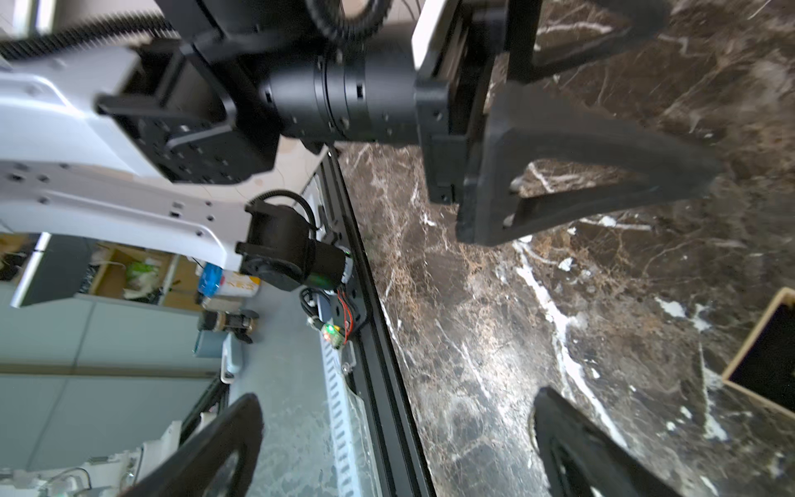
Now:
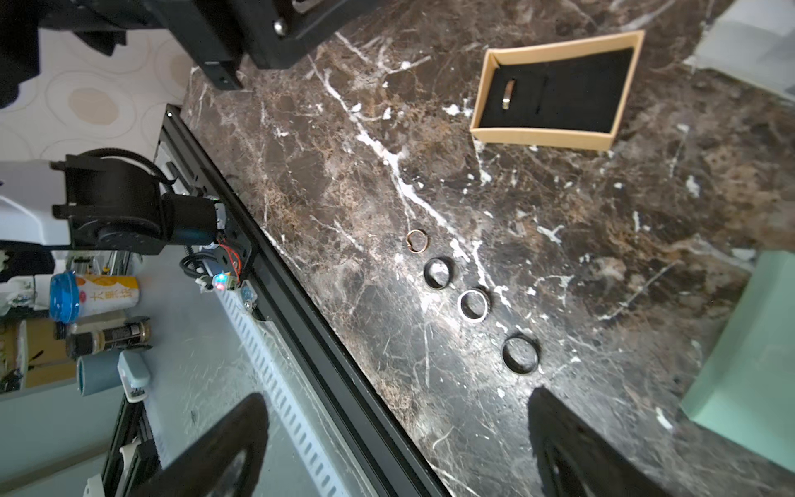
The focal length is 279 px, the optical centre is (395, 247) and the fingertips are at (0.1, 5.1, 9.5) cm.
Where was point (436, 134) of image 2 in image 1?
[637, 325]
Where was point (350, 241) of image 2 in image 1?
[476, 377]
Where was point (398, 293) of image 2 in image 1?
[526, 485]
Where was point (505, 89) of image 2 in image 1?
out of view
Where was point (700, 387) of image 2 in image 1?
out of view
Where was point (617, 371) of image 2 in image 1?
out of view
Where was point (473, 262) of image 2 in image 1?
out of view
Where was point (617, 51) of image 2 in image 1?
out of view
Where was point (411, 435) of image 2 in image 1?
out of view
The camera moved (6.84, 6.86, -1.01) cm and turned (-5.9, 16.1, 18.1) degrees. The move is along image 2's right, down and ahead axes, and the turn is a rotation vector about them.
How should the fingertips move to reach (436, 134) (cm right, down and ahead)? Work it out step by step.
Same point in image 1: (637, 325)
Lens distortion: small, but non-square pixels can throw off triangulation
Estimated depth: about 22.1 cm
Right of the camera: about 3.2 cm
Down from the camera: about -8.3 cm
From the fingertips = (right, down, depth) - fingertips = (3.2, -8.3, 22.1) - (0.1, 5.1, 9.5) = (3.1, -13.4, 12.6) cm
Is that point where the fingertips would close? no
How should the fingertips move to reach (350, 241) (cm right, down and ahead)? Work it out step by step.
Same point in image 1: (476, 377)
Lens distortion: small, but non-square pixels can throw off triangulation
Estimated depth: about 27.1 cm
Right of the camera = (x - centre x) * depth / focal length = (350 - 395) * 27.1 / 279 = -4.4 cm
Down from the camera = (y - centre y) * depth / focal length = (241 - 247) * 27.1 / 279 = -0.6 cm
From the fingertips = (right, down, depth) - fingertips = (-4.4, -0.6, 27.1) - (0.1, 5.1, 9.5) = (-4.5, -5.7, 17.6) cm
Is that point where the fingertips would close? no
